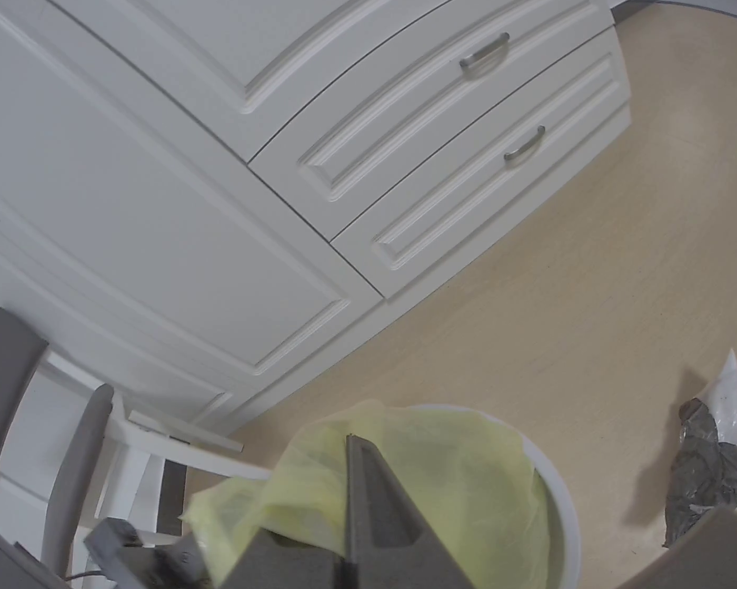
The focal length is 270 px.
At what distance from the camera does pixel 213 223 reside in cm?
38.0

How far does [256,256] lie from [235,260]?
37 millimetres

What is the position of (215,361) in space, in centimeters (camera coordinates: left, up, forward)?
(34.2, -15.0, 54.3)

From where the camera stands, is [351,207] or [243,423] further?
[243,423]

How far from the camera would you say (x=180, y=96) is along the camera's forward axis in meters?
0.26

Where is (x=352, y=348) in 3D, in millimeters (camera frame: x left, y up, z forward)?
(37, -130, 645)

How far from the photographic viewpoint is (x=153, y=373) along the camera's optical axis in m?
0.51

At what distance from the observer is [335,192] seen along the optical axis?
0.41 meters

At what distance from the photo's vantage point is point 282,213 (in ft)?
1.33

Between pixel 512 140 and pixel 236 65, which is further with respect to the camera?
pixel 512 140

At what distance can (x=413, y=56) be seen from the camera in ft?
1.04

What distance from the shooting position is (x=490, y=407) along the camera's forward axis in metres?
0.40

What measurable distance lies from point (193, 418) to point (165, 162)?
683 millimetres

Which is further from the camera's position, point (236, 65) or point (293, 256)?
point (293, 256)

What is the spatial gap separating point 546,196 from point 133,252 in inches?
32.40

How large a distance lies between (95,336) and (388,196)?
2.191 feet

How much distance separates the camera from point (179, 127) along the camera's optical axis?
0.934ft

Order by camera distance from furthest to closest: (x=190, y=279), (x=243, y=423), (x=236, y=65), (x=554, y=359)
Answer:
1. (x=243, y=423)
2. (x=190, y=279)
3. (x=554, y=359)
4. (x=236, y=65)

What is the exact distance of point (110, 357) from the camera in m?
0.45

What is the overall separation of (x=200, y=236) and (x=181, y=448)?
32.3 centimetres

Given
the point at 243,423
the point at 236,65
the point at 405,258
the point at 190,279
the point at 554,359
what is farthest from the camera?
the point at 243,423

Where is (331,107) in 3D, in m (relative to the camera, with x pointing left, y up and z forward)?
(0.046, 0.261, 0.334)

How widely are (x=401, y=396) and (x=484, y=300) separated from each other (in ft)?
0.81
